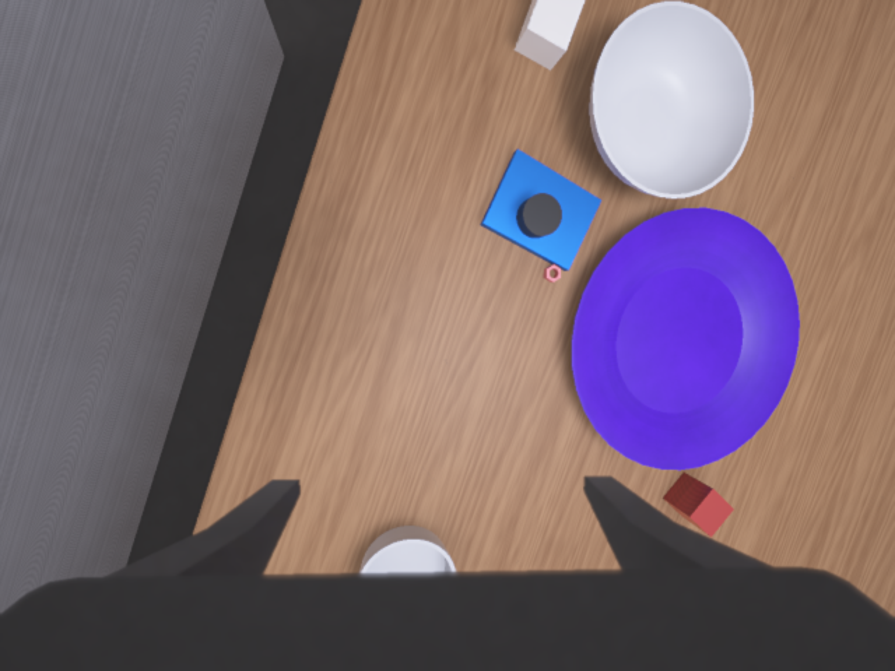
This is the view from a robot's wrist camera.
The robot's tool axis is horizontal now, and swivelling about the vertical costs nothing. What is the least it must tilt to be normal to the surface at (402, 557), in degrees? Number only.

90

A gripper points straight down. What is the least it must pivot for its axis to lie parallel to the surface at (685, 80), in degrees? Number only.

51

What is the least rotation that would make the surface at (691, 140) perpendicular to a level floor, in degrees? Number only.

54

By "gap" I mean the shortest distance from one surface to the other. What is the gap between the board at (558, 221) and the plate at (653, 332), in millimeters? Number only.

19

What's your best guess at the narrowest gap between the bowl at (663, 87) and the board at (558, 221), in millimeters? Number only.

21

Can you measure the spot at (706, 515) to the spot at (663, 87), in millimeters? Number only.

386

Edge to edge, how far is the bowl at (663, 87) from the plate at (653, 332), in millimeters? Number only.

17

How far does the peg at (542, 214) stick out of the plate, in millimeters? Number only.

15

